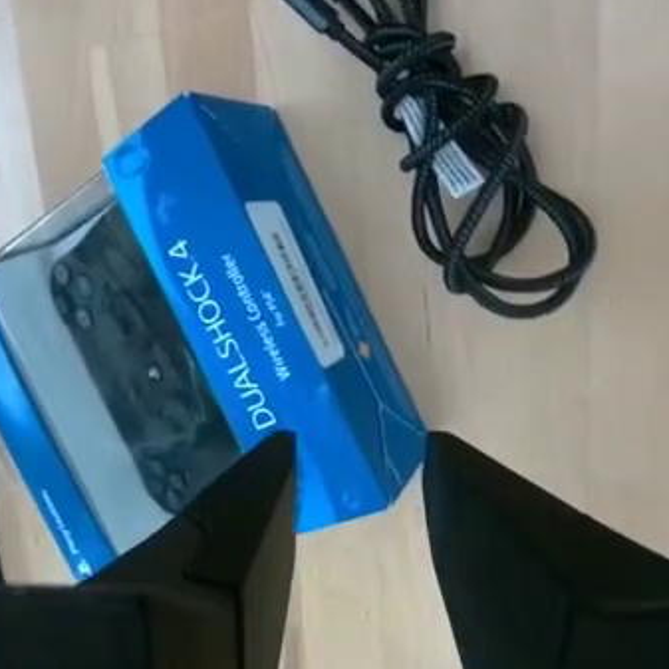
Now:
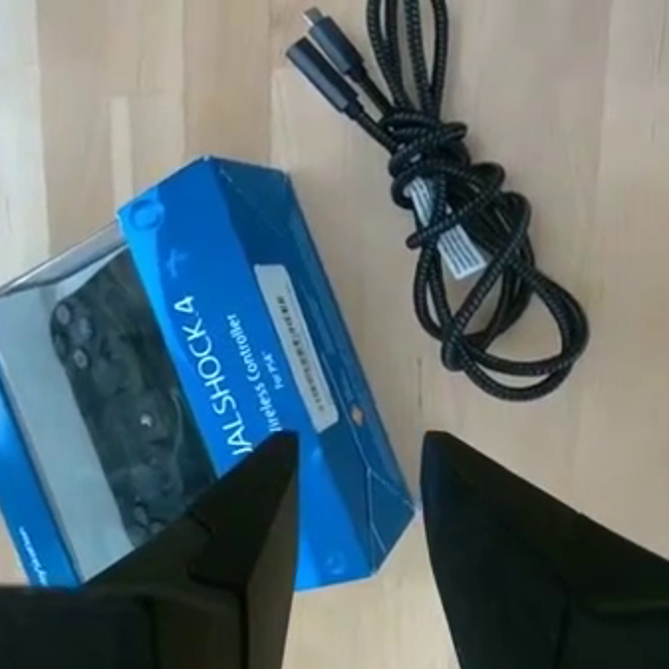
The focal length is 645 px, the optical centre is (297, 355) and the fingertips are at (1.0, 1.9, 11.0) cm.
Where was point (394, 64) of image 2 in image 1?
out of view
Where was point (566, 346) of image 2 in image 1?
[573, 258]
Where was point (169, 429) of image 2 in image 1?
[177, 382]
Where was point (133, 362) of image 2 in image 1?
[135, 315]
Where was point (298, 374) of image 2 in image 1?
[299, 310]
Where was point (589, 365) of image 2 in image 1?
[599, 275]
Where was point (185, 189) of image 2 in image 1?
[168, 130]
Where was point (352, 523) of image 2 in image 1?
[365, 457]
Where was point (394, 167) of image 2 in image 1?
[381, 87]
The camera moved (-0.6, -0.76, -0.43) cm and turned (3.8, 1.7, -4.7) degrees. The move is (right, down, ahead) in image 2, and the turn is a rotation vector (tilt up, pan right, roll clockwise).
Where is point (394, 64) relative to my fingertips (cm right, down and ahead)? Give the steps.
In image 1: out of view, so can't triangulate
Estimated depth ≈ 25.6 cm
Right of the camera = (x − centre x) × depth ÷ focal length = (394 − 297) × 25.6 ÷ 645 = 3.8 cm
Down from the camera = (y − centre y) × depth ÷ focal length = (64 − 355) × 25.6 ÷ 645 = -11.5 cm
Offset = (right, down, depth) − fingertips = (3.8, -11.5, 25.6) − (1.0, 1.9, 11.0) = (2.8, -13.4, 14.6) cm
Between the fingers? no
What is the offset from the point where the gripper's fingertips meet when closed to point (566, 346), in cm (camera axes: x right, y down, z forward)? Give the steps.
In image 1: (573, 258)
Lens distortion: small
Without the rotation = (573, 258) rotated by (-3.8, -1.7, 4.7) degrees = (554, 324)
Disparity in y = 324 − 346 = -22 px
Pixels from centre = 324 − 355 = -31 px
Depth = (focal length × move down − pixels from centre × move ahead) ÷ disparity = (645 × (-0.76) − (-31) × (-0.43)) ÷ (-22) = (-490.2 − 13.33) ÷ (-22) = -503.53 ÷ (-22) = 22.9 cm
Right of the camera = (x − centre x) × depth ÷ focal length = (566 − 297) × 22.9 ÷ 645 = 9.6 cm
Down from the camera = (y − centre y) × depth ÷ focal length = (346 − 355) × 22.9 ÷ 645 = -0.3 cm
Offset = (right, down, depth) − fingertips = (9.6, -0.3, 22.9) − (1.0, 1.9, 11.0) = (8.6, -2.2, 11.9) cm
Between the fingers? no
